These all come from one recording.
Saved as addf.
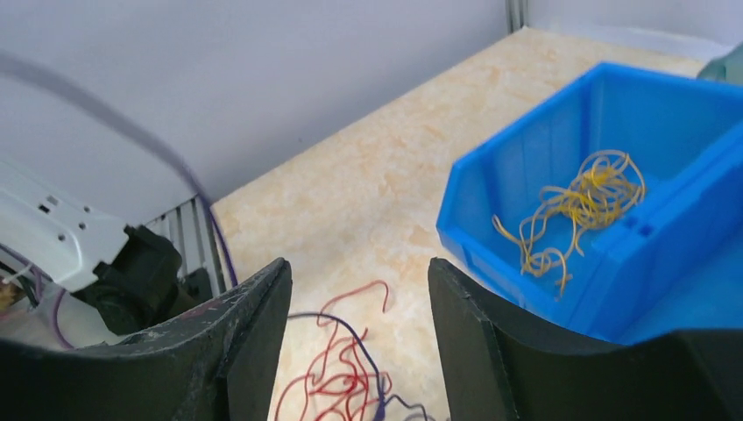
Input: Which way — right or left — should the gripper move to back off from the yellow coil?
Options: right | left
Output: left
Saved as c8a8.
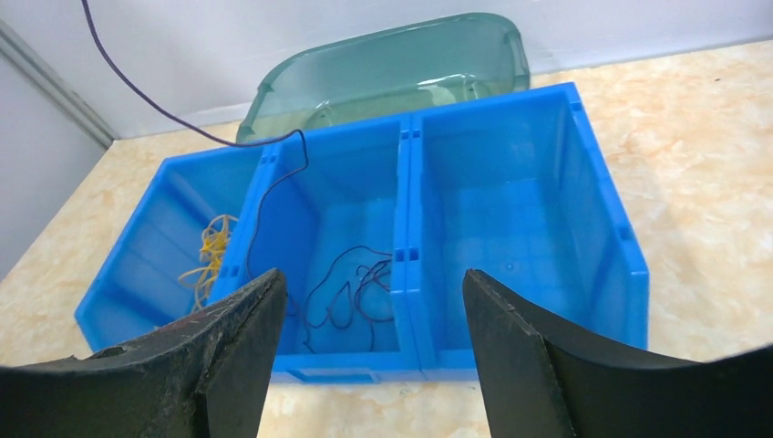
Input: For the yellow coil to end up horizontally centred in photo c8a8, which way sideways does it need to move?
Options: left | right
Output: right
